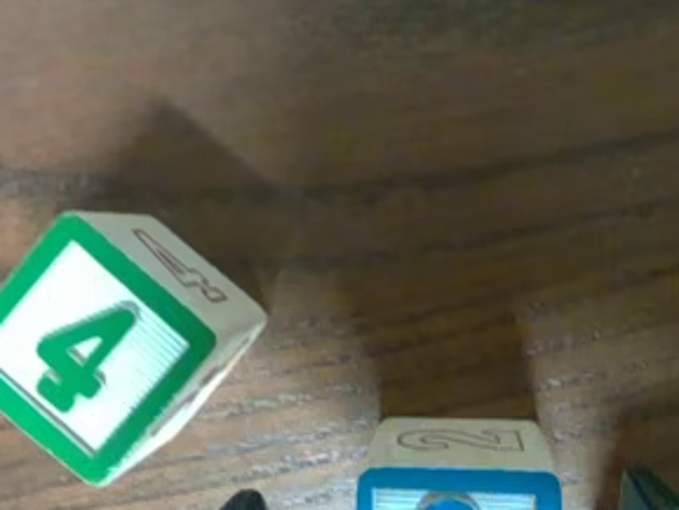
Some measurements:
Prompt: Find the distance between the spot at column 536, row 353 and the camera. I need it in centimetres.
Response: 13.4 cm

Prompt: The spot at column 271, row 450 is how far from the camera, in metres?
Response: 0.141 m

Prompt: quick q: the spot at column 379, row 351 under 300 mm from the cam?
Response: yes

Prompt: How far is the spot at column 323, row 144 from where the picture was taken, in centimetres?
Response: 14.0 cm

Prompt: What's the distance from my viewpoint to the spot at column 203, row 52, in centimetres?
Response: 14.3 cm

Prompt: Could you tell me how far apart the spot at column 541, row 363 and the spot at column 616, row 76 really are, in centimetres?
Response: 5.3 cm

